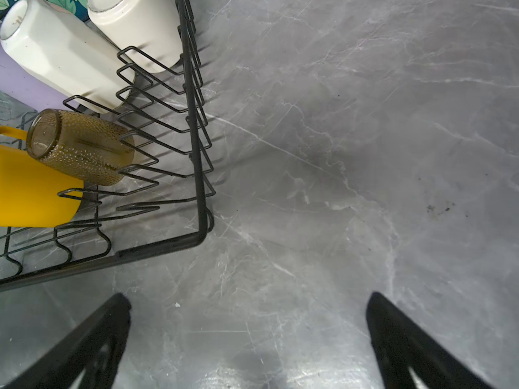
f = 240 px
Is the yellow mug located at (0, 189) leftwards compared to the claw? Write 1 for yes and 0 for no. 1
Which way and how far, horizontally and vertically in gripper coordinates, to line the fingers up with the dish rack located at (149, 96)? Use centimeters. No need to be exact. Left: 12 cm, then up: 3 cm.
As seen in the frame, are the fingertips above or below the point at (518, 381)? Above.
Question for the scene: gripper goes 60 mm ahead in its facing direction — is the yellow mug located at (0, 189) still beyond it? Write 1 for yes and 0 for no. 1
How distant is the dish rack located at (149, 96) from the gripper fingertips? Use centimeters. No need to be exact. About 27 cm.
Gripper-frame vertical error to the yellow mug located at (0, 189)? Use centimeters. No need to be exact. Down: 3 cm.
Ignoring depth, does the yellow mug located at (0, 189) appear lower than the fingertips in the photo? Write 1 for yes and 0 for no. 0.
